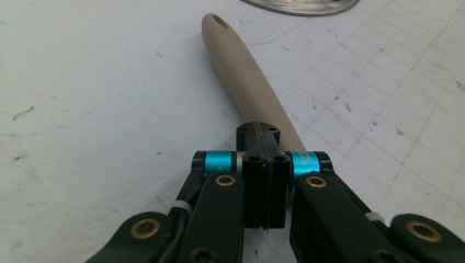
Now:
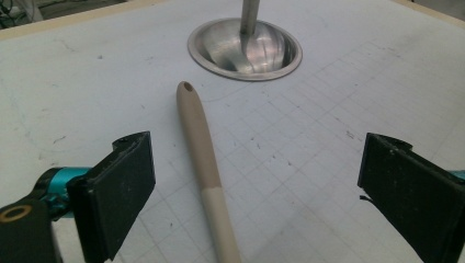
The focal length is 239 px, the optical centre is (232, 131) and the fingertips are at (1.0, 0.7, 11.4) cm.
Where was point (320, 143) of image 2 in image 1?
[429, 99]
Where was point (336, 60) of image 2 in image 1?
out of view
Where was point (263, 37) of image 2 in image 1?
out of view
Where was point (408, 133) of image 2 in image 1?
out of view
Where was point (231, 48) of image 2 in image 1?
out of view
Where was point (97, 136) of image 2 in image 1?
[91, 104]
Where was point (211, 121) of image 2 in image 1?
[269, 72]
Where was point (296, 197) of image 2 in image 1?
[429, 185]
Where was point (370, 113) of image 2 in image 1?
out of view
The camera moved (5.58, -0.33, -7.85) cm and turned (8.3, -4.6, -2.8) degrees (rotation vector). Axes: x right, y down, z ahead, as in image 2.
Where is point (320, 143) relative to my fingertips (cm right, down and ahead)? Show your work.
Same point in image 1: (429, 99)
Lens distortion: small
With the camera's turn undone = (429, 99) rotated by (-8.3, 4.6, 2.8) degrees = (463, 144)
Shift in x = 463 - 320 = 143 px
Pixels from centre = 463 - 232 = 231 px
Depth = (focal length * move right - pixels from centre * move ahead) / shift = (239 * 5.58 - 231 * (-7.85)) / 143 = (1333.62 - (-1813.35)) / 143 = 3146.97 / 143 = 22.0 cm
Right of the camera = (x - centre x) * depth / focal length = (320 - 232) * 22.0 / 239 = 8.1 cm
Down from the camera = (y - centre y) * depth / focal length = (143 - 131) * 22.0 / 239 = 1.1 cm
From the fingertips = (right, down, depth) - fingertips = (8.1, 1.1, 22.0) - (1.0, 0.7, 11.4) = (7.1, 0.4, 10.6) cm
Is that point where the fingertips would close? no
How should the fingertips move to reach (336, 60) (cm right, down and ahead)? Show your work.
Same point in image 1: out of view, so can't triangulate
Depth ≈ 31.0 cm
Right of the camera = (x - centre x) * depth / focal length = (336 - 232) * 31.0 / 239 = 13.5 cm
Down from the camera = (y - centre y) * depth / focal length = (60 - 131) * 31.0 / 239 = -9.2 cm
From the fingertips = (right, down, depth) - fingertips = (13.5, -9.2, 31.0) - (1.0, 0.7, 11.4) = (12.5, -9.9, 19.6) cm
Is that point where the fingertips would close? no
